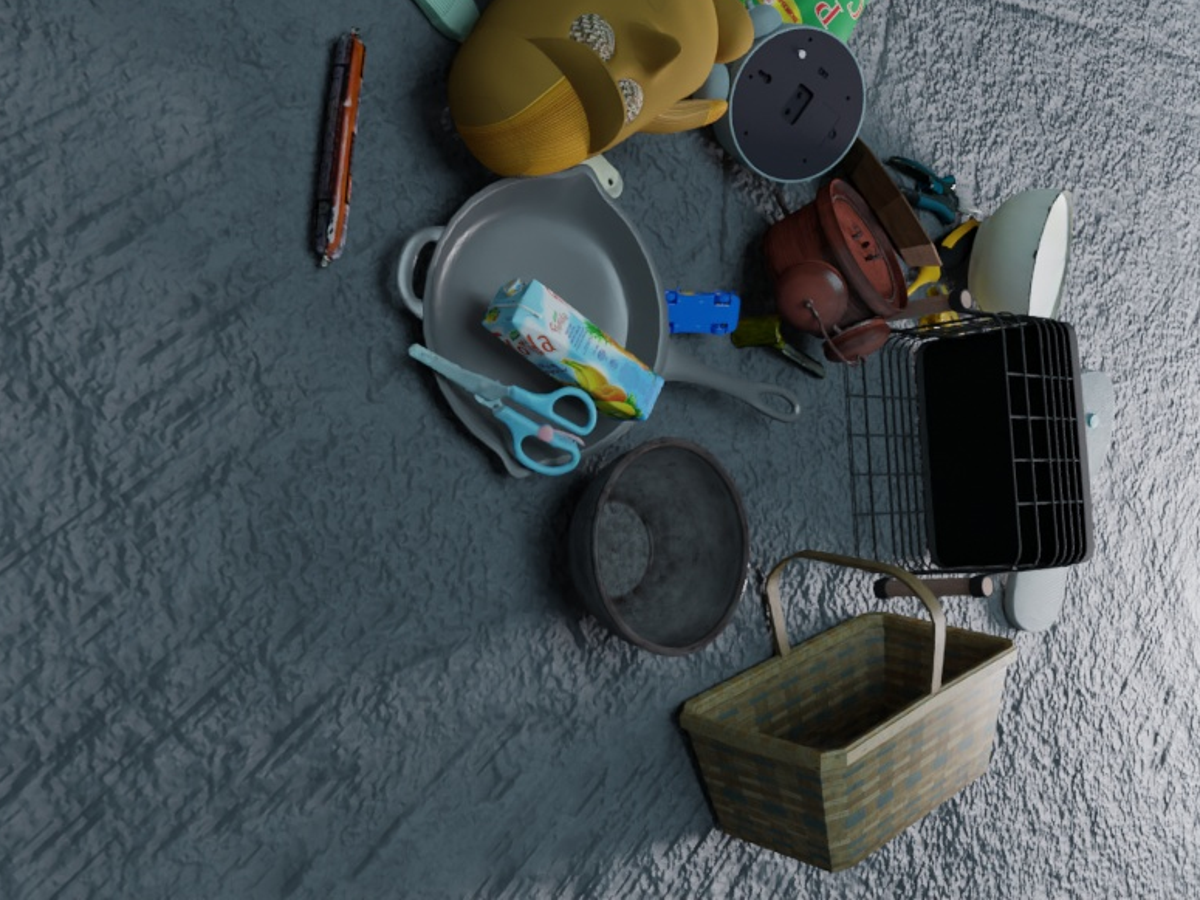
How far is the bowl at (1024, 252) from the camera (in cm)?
134.7
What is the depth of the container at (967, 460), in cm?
118.5
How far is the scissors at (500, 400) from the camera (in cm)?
89.3
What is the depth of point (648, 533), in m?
0.94
